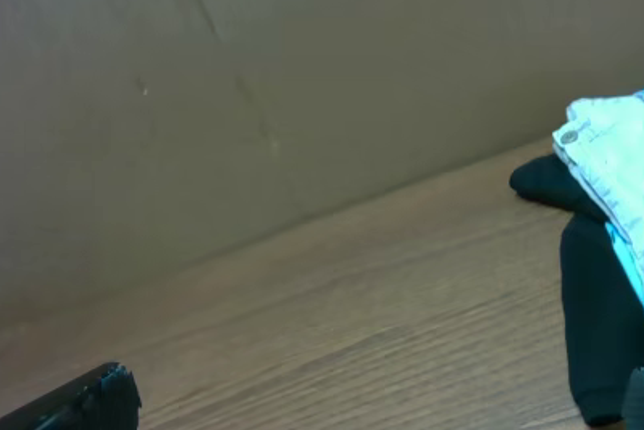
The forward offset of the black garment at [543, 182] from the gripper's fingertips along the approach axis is 381mm.
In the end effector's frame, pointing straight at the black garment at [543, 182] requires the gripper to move down.
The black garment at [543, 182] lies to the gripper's right.
